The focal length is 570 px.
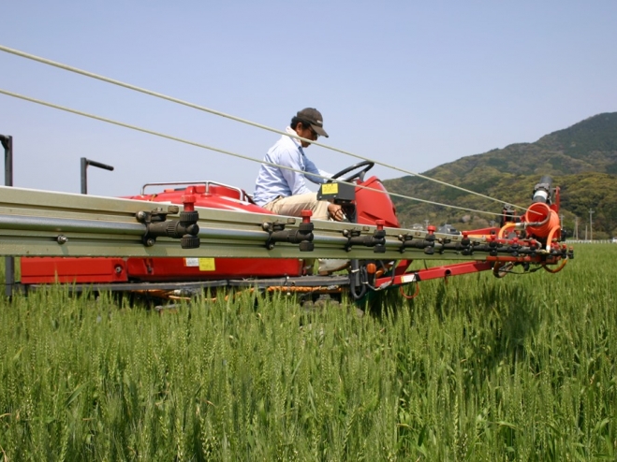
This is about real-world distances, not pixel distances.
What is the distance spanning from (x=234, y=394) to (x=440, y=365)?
113cm

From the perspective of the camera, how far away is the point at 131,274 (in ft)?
17.2

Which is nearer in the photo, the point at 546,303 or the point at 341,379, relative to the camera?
the point at 341,379

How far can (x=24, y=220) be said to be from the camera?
150 centimetres

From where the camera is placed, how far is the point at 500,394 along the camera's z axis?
2.87m

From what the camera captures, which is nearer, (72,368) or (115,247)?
(115,247)

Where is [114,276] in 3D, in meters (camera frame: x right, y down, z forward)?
(-1.77, 0.41, 5.22)

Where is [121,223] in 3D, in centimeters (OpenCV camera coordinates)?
(-57, -2, 175)

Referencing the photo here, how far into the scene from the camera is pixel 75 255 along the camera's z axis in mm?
1671

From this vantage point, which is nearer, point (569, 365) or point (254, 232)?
point (254, 232)

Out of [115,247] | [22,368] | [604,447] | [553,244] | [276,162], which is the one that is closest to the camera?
[115,247]

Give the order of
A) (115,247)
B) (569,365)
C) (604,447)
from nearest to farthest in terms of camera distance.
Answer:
(115,247) → (604,447) → (569,365)

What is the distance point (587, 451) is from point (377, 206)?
3.30 m

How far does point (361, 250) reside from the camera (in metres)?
2.97

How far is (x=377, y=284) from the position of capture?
5040 millimetres

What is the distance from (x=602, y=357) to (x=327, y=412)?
1862 millimetres

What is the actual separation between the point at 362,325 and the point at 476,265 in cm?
198

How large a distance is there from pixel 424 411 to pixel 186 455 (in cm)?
113

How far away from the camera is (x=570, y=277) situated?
8334 mm

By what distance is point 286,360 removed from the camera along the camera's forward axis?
9.68 feet

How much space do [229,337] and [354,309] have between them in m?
1.22

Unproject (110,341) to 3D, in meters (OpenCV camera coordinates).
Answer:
(-1.06, 0.60, 3.08)

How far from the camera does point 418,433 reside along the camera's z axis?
2.38 meters
